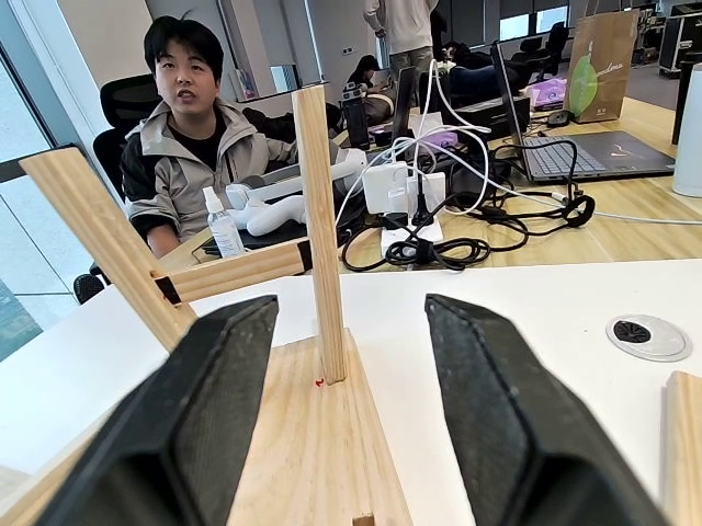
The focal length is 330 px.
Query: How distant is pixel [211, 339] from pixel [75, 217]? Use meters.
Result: Approx. 0.203 m
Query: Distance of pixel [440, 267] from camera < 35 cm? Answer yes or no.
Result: No
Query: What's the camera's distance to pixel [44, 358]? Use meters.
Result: Approx. 0.434 m
